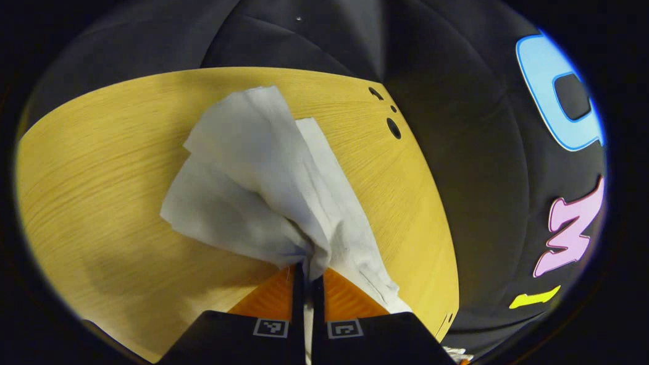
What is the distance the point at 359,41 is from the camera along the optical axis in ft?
1.270

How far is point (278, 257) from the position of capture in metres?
0.125

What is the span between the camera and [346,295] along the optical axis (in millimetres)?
92

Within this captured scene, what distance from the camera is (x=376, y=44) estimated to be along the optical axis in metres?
0.387

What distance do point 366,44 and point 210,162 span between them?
0.520 meters

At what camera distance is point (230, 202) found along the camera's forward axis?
0.116m

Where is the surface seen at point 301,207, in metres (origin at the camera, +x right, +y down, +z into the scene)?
(-0.015, 0.019, 0.128)

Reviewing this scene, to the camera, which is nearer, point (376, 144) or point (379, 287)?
point (379, 287)

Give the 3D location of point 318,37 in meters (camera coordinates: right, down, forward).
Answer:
(-0.006, -0.426, 0.384)

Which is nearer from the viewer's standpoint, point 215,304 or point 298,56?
point 215,304

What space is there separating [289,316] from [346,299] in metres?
0.033

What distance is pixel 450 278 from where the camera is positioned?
18.42 inches

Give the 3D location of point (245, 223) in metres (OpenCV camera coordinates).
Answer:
(-0.052, 0.031, 0.119)

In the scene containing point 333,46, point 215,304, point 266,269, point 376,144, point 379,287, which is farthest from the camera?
point 333,46

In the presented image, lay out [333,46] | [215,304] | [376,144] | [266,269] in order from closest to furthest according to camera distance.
[215,304] → [266,269] → [376,144] → [333,46]

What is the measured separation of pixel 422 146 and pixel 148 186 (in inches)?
22.55

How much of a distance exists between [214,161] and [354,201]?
5.99 inches

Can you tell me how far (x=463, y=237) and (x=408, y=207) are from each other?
14.00 inches

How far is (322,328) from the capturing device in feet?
0.205

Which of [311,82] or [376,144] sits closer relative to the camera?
[311,82]

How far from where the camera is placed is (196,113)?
0.122 metres

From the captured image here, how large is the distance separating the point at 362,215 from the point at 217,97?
20.1 centimetres

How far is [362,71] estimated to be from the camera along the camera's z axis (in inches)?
18.65
